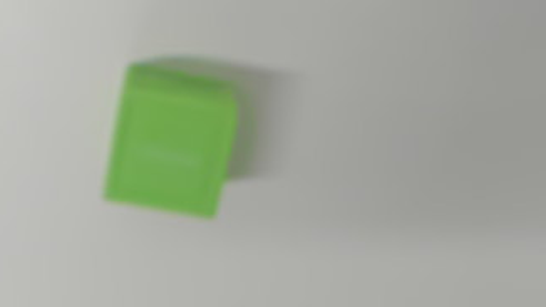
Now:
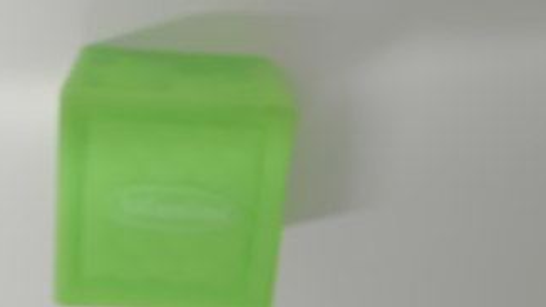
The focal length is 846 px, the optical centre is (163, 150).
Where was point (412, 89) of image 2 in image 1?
[309, 109]
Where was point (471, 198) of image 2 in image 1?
[336, 175]
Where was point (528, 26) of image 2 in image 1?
[375, 81]
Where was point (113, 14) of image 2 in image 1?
[147, 46]
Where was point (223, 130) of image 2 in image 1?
[200, 115]
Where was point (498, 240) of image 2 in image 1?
[349, 201]
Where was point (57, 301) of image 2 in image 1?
[102, 195]
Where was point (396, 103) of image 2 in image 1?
[299, 115]
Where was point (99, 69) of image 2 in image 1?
[138, 76]
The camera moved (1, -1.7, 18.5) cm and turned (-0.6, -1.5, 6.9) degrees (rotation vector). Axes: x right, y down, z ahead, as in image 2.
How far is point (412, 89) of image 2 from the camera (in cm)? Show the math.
In image 1: (309, 109)
Lens distortion: small
Without the rotation = (309, 109) rotated by (0.6, 1.5, -6.9) degrees = (325, 81)
Disparity in x = 325 - 412 = -87 px
Pixels from centre = 325 - 163 = 162 px
Depth = (focal length × move right - pixels from centre × move ahead) / disparity = (846 × 1 - 162 × 18.5) / (-87) = (846 - 2997) / (-87) = -2151 / (-87) = 24.7 cm
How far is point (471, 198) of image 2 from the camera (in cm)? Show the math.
In image 1: (336, 175)
Lens distortion: small
Without the rotation = (336, 175) rotated by (0.6, 1.5, -6.9) degrees = (360, 144)
Disparity in x = 360 - 471 = -111 px
Pixels from centre = 360 - 163 = 197 px
Depth = (focal length × move right - pixels from centre × move ahead) / disparity = (846 × 1 - 197 × 18.5) / (-111) = (846 - 3644.5) / (-111) = -2798.5 / (-111) = 25.2 cm
